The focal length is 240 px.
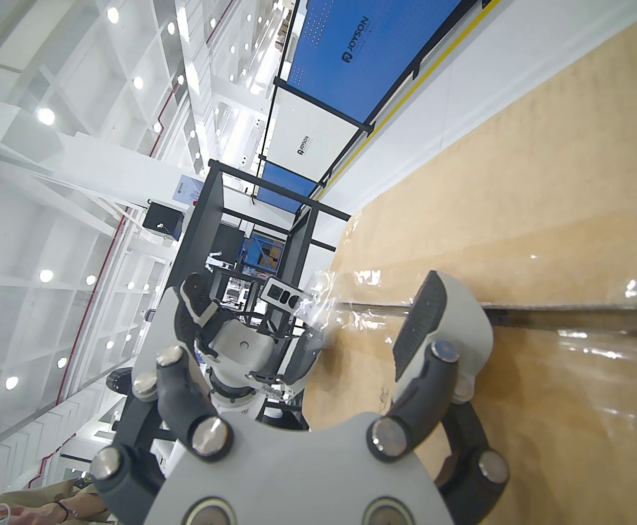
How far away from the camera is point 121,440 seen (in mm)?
65

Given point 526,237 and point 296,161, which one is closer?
point 526,237

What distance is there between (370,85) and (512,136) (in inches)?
101.58

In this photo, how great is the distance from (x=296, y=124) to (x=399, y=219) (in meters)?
2.794

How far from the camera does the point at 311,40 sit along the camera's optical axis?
181.0cm

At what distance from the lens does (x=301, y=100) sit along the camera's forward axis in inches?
89.77

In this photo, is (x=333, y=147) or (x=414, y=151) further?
(x=333, y=147)

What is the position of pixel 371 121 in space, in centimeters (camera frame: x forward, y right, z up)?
(246.4, 59.5, 149.2)

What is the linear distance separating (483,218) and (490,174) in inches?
1.15

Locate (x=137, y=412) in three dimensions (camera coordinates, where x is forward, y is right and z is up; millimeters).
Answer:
(69, -53, -44)

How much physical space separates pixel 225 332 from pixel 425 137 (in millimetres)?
1862

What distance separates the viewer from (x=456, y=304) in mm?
79

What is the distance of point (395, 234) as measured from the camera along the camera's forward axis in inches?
6.47

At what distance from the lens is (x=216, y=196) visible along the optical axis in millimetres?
799

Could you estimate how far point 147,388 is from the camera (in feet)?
0.234

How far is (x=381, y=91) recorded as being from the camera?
2163 mm

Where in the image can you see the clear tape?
[319, 306]

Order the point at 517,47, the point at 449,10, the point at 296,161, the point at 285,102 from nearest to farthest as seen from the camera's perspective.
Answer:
the point at 517,47, the point at 449,10, the point at 285,102, the point at 296,161
